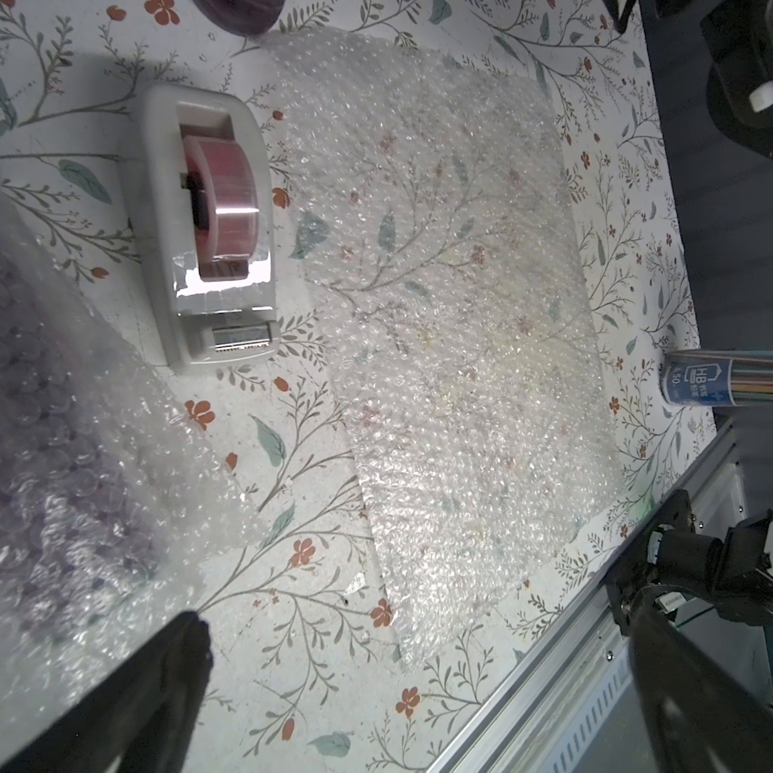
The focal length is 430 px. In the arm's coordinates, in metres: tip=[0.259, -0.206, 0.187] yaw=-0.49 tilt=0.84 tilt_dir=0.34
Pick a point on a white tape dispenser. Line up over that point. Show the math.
White tape dispenser: at (193, 170)
Where the gripper would land: (244, 533)
Gap right in the image ≈ -0.031 m
Gap up in the image ≈ 0.145 m
Image right, in the arm's axes = (cos(yaw), sin(yaw)) = (cos(-0.49), sin(-0.49)) = (0.882, -0.471)
Image up, in the arm's axes = (-sin(yaw), cos(yaw)) = (0.471, 0.882)
Move = gap right × image right + gap up × image up = -0.031 × (0.882, -0.471) + 0.145 × (0.471, 0.882) = (0.041, 0.142) m
Goal = tip + move = (0.259, -0.206) + (0.041, 0.142) = (0.300, -0.064) m
Distance to move = √(0.041² + 0.142²) = 0.148 m
Already lined up (within 0.02 m)? 0.148 ≥ 0.02, so no
